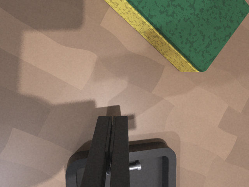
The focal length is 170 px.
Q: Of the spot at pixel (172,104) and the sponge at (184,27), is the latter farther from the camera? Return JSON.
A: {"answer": false}
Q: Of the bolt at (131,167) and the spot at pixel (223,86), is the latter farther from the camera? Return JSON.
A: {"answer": true}
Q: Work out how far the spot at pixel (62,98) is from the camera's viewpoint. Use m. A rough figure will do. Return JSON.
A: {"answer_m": 0.13}
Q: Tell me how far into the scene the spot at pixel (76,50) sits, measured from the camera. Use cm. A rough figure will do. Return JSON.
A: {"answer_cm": 13}
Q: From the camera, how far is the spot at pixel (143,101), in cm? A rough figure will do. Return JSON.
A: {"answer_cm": 15}
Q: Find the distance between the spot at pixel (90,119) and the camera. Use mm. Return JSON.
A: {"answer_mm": 140}
